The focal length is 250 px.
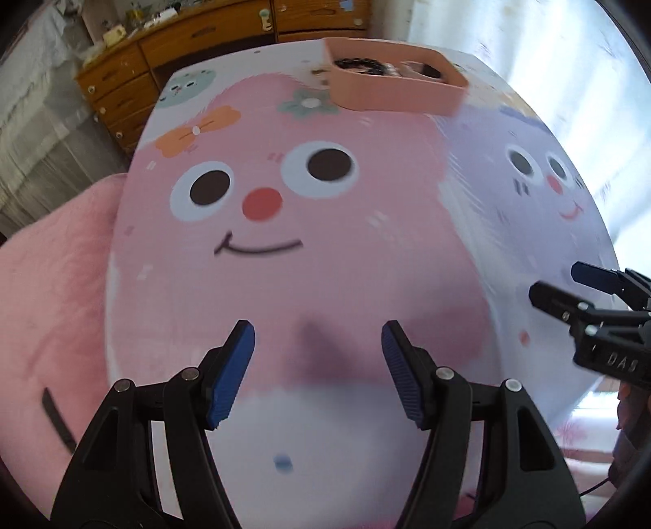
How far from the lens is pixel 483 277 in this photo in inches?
6.75

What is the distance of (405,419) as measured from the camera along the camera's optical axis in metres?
0.137

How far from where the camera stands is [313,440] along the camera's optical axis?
0.134 meters

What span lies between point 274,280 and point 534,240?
0.251 m

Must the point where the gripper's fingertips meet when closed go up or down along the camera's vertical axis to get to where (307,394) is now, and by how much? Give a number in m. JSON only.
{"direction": "down", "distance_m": 0.057}

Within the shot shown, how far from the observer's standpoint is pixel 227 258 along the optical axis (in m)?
0.182

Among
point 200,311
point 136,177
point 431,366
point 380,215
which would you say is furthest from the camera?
point 136,177

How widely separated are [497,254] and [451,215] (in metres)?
0.056

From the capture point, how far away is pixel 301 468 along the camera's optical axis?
0.126 m

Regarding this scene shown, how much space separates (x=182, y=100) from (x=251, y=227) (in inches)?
10.45

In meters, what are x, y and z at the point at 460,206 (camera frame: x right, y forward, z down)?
(0.125, 0.195, -0.044)

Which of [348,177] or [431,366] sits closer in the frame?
[431,366]

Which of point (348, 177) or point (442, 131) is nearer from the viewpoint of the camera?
point (348, 177)

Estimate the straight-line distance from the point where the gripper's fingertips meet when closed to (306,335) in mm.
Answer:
37

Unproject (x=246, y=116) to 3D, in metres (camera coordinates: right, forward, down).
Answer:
(-0.084, 0.245, -0.158)

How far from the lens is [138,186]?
0.215 metres

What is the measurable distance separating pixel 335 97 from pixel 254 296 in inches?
8.79

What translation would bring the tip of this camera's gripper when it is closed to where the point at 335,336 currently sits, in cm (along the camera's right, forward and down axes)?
(1.1, 3.0, 1.9)

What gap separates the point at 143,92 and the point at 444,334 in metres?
1.167

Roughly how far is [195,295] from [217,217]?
2.65 inches

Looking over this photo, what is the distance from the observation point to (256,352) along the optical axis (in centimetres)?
15.7

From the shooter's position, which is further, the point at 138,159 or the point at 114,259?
the point at 138,159

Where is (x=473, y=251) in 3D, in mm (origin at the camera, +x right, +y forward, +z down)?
(127, 180, -3)

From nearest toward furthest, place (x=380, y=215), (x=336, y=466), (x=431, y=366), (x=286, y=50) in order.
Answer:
(x=431, y=366) < (x=336, y=466) < (x=380, y=215) < (x=286, y=50)

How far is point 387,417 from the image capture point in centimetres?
13.9

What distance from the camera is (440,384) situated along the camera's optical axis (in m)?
0.068

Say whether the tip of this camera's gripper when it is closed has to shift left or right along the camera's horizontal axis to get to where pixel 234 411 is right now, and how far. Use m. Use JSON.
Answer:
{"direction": "left", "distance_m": 0.059}
